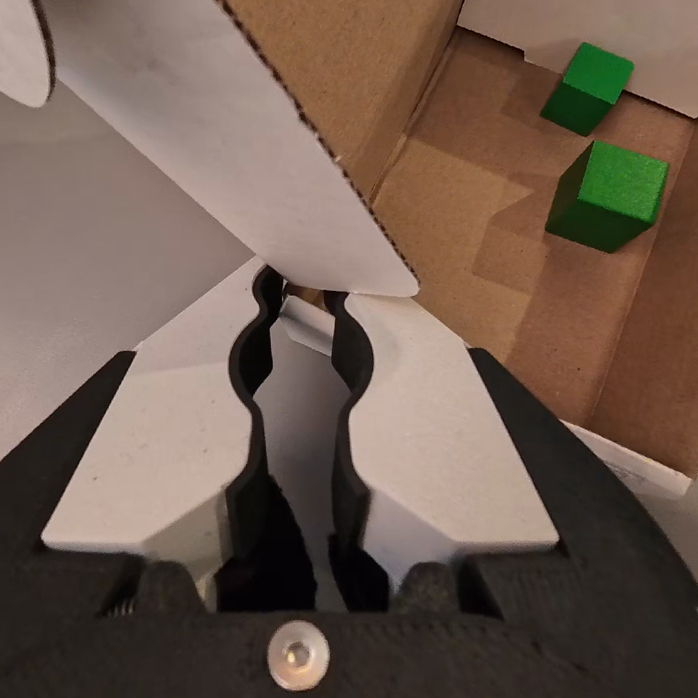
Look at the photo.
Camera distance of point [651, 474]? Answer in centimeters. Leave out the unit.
12.5
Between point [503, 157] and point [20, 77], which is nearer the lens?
point [20, 77]
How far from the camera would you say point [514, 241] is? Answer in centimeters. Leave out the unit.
19.0
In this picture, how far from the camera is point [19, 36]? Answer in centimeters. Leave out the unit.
4.6
